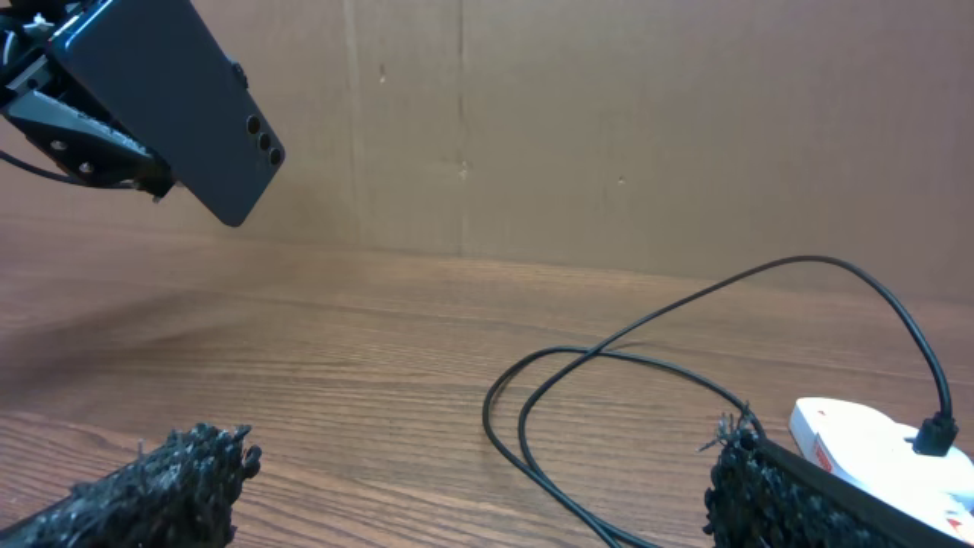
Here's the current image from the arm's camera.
Query: whats the distance to the white adapter near [849, 439] from the gripper fingers
(Unit: mm) Return JSON.
Result: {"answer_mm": 298}
